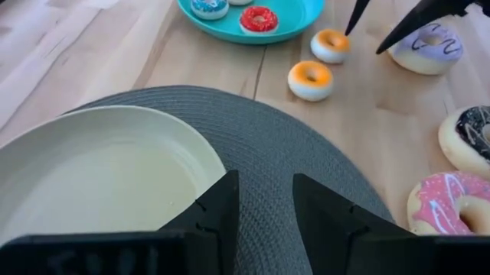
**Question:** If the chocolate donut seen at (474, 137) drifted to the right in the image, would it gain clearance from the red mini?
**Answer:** yes

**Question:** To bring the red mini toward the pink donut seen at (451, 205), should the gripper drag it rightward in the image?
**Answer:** yes

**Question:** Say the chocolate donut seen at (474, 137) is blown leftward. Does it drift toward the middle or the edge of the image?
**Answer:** the middle

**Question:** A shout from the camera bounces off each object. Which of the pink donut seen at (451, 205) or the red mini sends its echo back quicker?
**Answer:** the pink donut

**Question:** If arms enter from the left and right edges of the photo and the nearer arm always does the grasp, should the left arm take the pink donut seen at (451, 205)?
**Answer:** no

